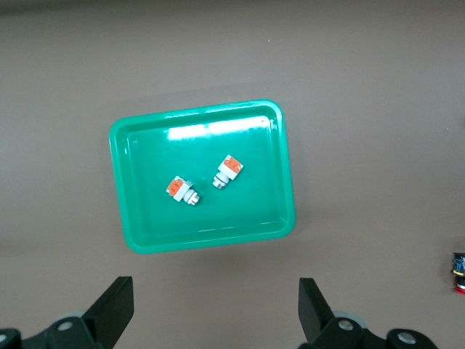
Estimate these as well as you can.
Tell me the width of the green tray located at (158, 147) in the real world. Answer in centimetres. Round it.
33 centimetres
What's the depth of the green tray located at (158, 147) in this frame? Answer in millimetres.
558 millimetres
